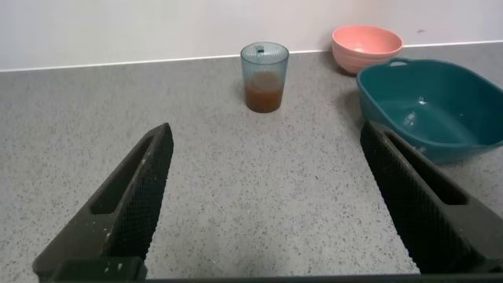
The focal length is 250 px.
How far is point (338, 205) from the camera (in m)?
0.348
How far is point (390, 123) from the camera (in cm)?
34.6
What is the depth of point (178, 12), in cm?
58.4
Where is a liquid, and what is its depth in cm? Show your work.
Location: (264, 86)
Edges: (245, 92), (282, 92)
Apparent size = 282 - 245 = 37 px
Physical size ≈ 6.8 cm
Depth = focal length · physical size / apparent size = 250 · 6.8 / 37 = 45.9 cm
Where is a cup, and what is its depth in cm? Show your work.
Location: (264, 55)
Edges: (264, 42), (264, 112)
Apparent size = 112 - 42 = 70 px
Physical size ≈ 13.1 cm
Depth = focal length · physical size / apparent size = 250 · 13.1 / 70 = 46.8 cm
